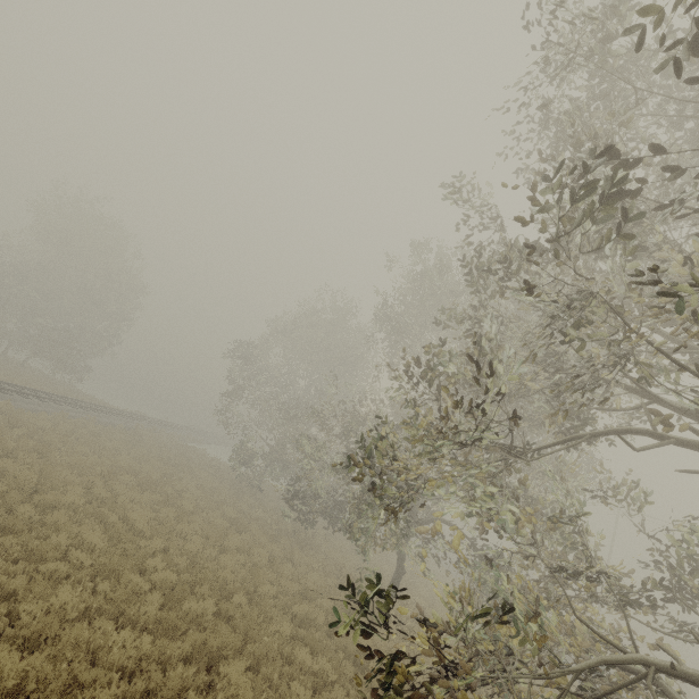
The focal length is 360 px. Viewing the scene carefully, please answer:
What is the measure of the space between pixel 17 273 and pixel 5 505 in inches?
1145

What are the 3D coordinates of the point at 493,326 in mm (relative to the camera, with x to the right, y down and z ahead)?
(2618, -412, 6546)

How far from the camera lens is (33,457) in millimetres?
12660

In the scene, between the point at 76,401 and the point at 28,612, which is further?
the point at 76,401

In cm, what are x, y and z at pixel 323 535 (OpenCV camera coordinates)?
(-151, 1094, 2154)

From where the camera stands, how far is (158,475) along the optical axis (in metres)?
18.7

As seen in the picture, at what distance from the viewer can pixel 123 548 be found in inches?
385

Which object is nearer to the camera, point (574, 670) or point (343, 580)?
point (574, 670)

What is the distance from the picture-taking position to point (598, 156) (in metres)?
3.59

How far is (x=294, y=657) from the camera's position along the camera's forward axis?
851cm

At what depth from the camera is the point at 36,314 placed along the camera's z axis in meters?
32.3

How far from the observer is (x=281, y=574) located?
12419 mm

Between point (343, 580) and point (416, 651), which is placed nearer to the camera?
point (416, 651)

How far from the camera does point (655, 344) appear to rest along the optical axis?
376 cm

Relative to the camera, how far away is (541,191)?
12.1 ft

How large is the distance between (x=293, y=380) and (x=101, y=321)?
19.2 metres

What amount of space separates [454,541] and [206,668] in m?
5.88

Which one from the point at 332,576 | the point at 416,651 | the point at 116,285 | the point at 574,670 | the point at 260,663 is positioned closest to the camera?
the point at 574,670

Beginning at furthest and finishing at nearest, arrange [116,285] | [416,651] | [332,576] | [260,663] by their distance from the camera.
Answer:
[116,285], [332,576], [416,651], [260,663]

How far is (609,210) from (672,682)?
9.40m
